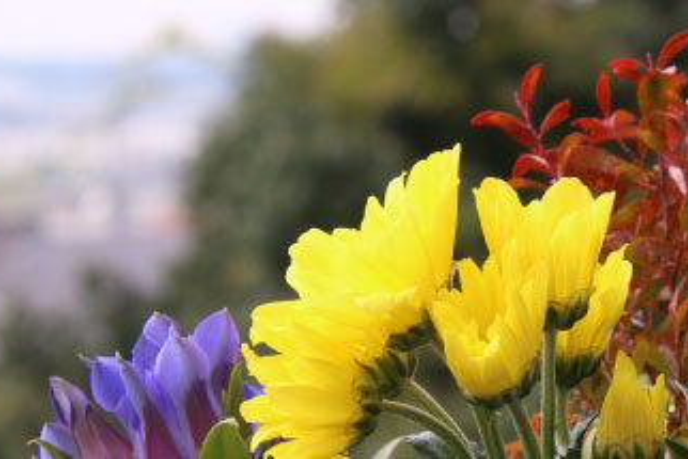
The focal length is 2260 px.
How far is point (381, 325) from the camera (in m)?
0.526
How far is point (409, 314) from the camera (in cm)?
52.5
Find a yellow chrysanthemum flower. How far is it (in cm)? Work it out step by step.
Location: (389, 250)
Edge pixels: (302, 297), (458, 182)
Apparent span = √((458 − 302)² + (297 − 182)²) = 194 px
True span ≈ 4.5 cm
Depth = focal length × true span / apparent span = 2260 × 4.5 / 194 = 52.4 cm
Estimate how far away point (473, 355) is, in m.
0.520
